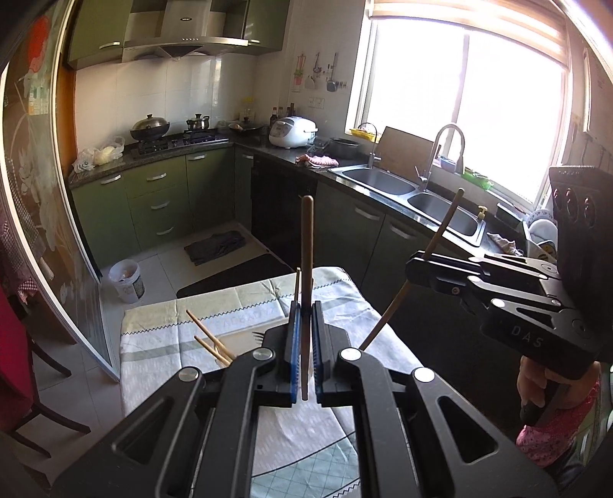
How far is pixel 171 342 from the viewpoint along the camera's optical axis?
406 millimetres

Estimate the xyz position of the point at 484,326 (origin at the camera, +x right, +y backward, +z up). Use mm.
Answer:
(94, -92, -39)

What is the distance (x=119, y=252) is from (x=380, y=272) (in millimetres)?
1746

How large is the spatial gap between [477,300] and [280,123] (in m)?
1.621

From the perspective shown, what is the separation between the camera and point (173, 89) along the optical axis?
1.402 meters

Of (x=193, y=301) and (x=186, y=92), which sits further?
(x=186, y=92)

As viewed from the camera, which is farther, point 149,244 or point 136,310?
point 149,244

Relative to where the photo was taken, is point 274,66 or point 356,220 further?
point 274,66

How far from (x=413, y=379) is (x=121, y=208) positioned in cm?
174.9

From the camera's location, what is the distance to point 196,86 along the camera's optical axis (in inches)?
59.90

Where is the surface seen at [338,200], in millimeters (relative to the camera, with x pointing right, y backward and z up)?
(157, -1082, 238)

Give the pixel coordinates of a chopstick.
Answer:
(306,245)

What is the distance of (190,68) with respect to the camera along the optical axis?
1.380 metres

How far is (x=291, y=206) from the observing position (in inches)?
53.24

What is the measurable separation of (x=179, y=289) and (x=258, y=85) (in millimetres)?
1931

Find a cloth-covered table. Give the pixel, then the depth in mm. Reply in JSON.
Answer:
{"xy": [161, 337], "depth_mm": 408}

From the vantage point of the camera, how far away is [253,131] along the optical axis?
1.710m

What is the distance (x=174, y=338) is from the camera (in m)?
0.414

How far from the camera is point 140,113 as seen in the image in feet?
4.329
